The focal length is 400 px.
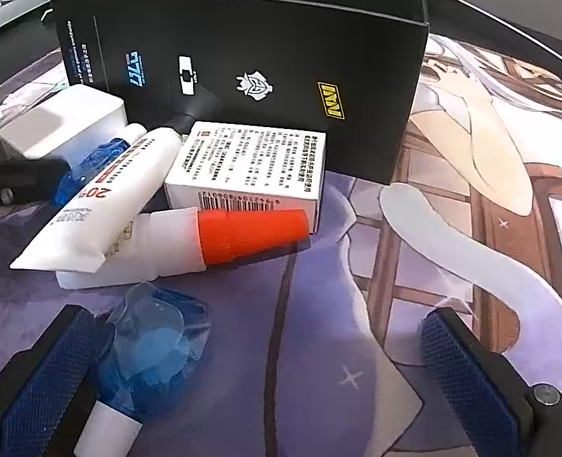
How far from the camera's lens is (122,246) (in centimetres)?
11.7

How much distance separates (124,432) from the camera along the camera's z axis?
90 millimetres

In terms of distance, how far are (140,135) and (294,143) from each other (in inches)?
2.78

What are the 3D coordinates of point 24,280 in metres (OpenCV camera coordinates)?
(-0.095, 0.021, 0.124)

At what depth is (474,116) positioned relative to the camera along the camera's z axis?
0.714ft

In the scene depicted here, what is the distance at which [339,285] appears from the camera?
133 mm

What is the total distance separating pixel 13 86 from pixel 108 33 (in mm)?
141

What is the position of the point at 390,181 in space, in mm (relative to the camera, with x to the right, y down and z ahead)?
(48, -20, 167)

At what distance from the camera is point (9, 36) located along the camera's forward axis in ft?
1.043

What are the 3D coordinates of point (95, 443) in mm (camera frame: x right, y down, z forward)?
(-48, 59, 86)

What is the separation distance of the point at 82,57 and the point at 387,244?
170mm

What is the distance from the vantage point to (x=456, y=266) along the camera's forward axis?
13.9cm

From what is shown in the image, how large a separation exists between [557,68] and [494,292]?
310mm

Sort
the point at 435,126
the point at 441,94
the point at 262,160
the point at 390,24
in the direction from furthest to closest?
1. the point at 441,94
2. the point at 435,126
3. the point at 262,160
4. the point at 390,24

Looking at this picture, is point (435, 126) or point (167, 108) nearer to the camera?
point (167, 108)

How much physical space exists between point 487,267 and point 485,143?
9.2 centimetres

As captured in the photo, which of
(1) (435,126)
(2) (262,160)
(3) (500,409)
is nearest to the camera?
(3) (500,409)

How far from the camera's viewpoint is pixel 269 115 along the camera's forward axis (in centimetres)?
16.2

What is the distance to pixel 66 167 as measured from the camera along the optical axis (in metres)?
0.144

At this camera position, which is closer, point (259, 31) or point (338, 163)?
point (259, 31)

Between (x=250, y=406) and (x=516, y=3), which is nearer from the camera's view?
(x=250, y=406)

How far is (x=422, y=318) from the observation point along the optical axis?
0.124 metres

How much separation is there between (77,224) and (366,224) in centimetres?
10.5
